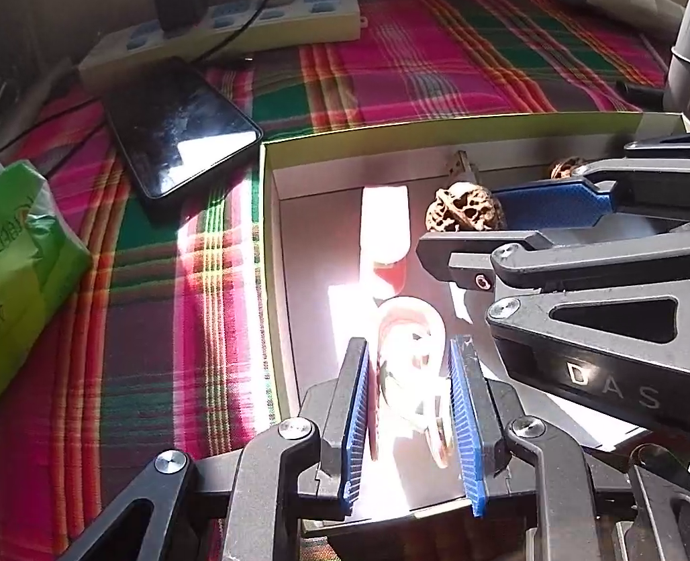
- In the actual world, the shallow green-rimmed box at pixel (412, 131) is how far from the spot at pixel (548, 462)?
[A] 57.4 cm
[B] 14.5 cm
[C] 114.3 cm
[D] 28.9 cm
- B
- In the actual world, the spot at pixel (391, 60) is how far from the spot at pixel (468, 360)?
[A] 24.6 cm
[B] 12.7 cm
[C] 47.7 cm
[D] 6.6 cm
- A
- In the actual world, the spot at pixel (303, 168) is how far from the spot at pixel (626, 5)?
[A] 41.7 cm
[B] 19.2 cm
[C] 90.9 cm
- A
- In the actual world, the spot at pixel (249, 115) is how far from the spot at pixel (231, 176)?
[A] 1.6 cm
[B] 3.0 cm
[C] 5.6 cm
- C
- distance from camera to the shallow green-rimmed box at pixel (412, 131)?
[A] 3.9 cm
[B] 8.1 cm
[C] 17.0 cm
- C
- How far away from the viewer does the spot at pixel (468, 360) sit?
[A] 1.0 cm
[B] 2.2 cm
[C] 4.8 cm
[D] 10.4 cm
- D
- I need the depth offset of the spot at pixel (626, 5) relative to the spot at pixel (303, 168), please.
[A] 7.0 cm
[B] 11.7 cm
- B
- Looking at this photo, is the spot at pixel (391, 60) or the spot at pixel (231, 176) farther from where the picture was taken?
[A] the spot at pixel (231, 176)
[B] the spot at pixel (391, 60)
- B
